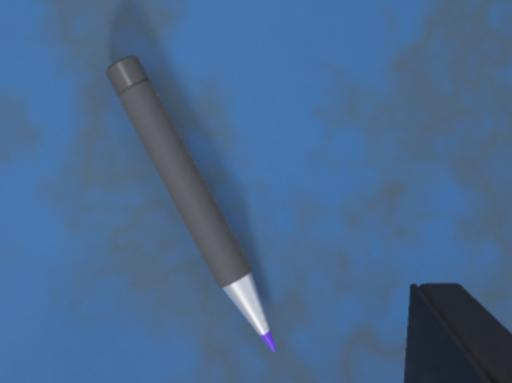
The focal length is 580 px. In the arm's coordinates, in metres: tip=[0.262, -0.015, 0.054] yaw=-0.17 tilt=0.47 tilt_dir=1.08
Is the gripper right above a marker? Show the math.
Marker: at (188, 190)
Spot straight below the gripper: (156, 301)
Offset right in the image ≈ 0.010 m
Offset up in the image ≈ 0.036 m
Image right, in the arm's axes = (cos(yaw), sin(yaw)) = (cos(-0.17), sin(-0.17)) = (0.986, -0.169)
Image up, in the arm's axes = (-sin(yaw), cos(yaw)) = (0.169, 0.986)
Move = offset right * image right + offset up * image up = 0.010 * (0.986, -0.169) + 0.036 * (0.169, 0.986) = (0.016, 0.034) m
Goal = tip + move = (0.262, -0.015) + (0.016, 0.034) = (0.278, 0.019) m
Length of the move = sqrt(0.016^2 + 0.034^2) = 0.038 m
Lined up (within 0.02 m)? 0.038 >= 0.02, so no
